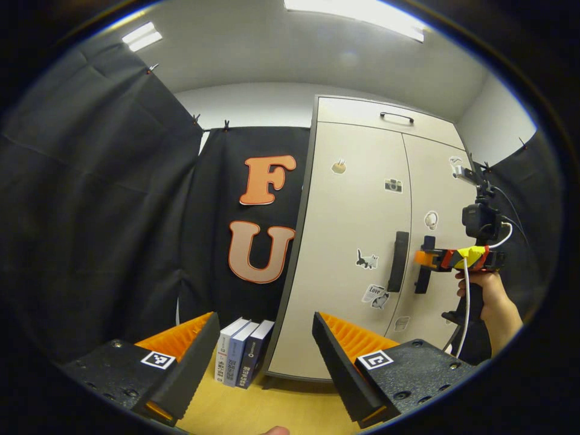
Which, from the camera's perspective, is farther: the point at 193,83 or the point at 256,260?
the point at 193,83

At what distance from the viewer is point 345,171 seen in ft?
1.437

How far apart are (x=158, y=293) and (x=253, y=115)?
1.696 m

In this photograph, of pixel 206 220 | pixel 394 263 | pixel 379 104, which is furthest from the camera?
pixel 206 220

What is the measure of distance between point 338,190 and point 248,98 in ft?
5.855

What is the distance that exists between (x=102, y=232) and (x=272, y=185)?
791mm

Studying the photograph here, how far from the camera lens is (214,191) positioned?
92.8cm

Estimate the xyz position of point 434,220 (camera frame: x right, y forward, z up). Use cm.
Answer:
(35.8, 37.8, -0.6)

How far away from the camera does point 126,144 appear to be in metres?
0.439

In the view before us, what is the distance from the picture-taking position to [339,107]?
502 mm

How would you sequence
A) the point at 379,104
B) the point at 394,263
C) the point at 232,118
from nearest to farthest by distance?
the point at 394,263 < the point at 379,104 < the point at 232,118

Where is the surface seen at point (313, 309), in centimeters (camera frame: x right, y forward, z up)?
(5.6, 37.1, -22.1)

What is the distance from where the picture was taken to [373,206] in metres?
0.407

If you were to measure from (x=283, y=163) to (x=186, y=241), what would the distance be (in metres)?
0.655

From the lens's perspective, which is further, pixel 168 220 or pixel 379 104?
pixel 168 220

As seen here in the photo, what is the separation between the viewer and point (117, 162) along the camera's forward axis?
1.389 feet

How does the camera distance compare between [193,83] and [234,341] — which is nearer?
[234,341]

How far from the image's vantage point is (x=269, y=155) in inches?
38.25

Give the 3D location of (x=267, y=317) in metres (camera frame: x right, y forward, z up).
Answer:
(-0.106, 0.899, -0.605)

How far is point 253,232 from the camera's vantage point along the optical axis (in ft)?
3.040

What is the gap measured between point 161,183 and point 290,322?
2.468 ft

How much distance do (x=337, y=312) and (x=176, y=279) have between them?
0.743 metres

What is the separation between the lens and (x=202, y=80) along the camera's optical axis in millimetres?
1531
